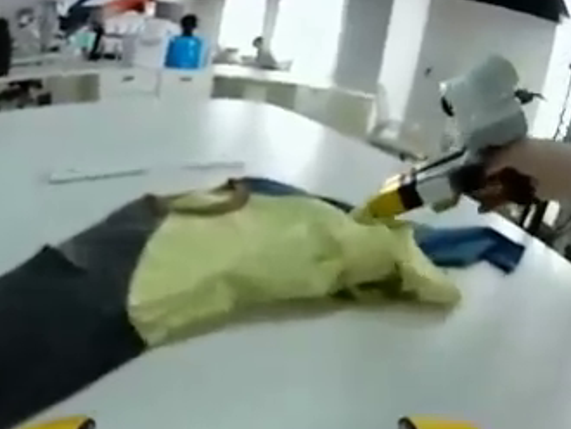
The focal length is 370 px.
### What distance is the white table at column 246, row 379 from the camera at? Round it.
Its depth is about 20 centimeters.

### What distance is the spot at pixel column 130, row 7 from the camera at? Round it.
Its depth is about 500 centimeters.

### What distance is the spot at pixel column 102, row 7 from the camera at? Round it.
Its depth is about 475 centimeters.

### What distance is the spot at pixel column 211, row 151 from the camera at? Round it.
Its depth is about 60 centimeters.

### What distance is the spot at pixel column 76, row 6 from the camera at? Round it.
Its depth is about 450 centimeters.

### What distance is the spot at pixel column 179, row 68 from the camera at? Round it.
Its depth is about 230 centimeters.

